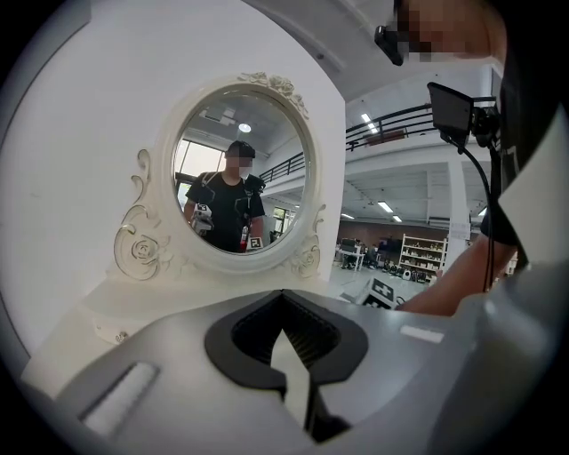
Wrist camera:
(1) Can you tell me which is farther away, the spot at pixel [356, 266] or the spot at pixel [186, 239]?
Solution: spot at pixel [356, 266]
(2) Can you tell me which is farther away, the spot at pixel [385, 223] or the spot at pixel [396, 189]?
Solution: spot at pixel [385, 223]
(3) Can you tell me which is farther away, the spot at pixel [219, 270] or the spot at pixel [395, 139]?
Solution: spot at pixel [395, 139]
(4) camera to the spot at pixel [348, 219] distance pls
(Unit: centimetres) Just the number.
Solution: 515
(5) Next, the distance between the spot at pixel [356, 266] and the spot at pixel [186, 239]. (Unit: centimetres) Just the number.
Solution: 554
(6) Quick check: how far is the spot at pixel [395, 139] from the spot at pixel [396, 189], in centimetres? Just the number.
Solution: 154
